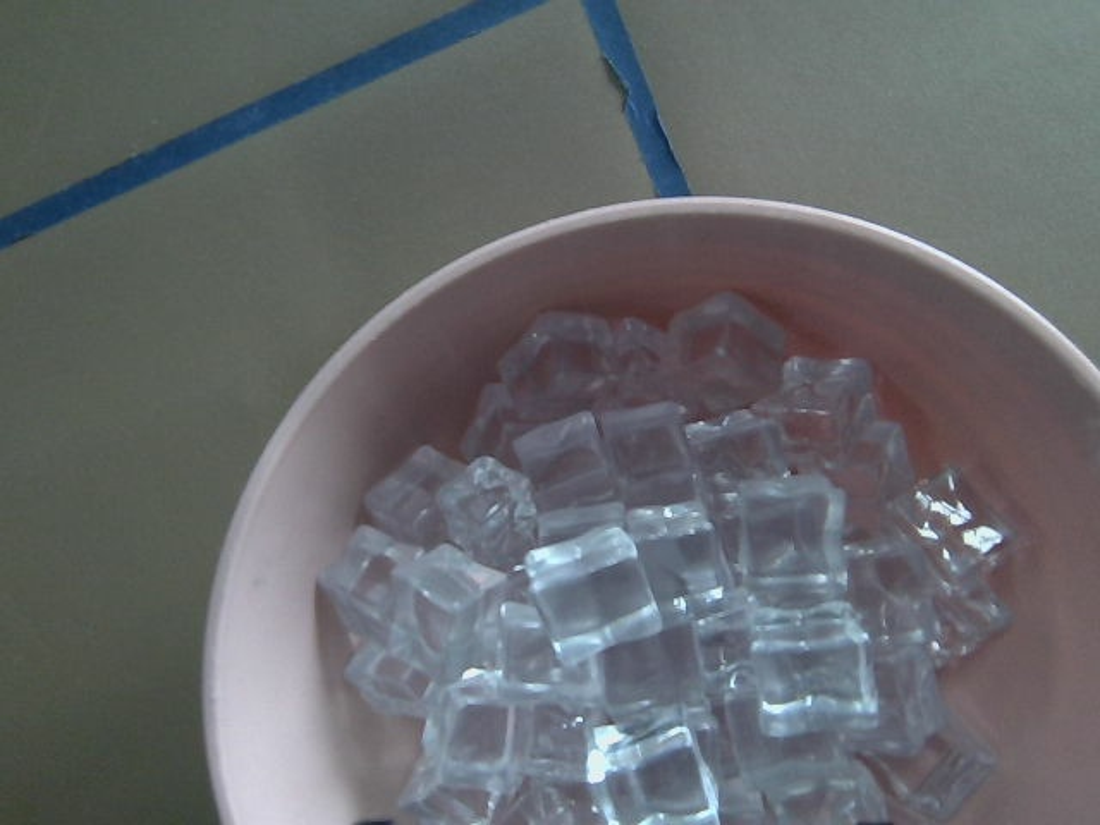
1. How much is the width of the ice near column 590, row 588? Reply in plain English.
roughly 2.4 centimeters
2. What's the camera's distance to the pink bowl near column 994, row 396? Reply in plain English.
The depth is 17.7 centimeters.
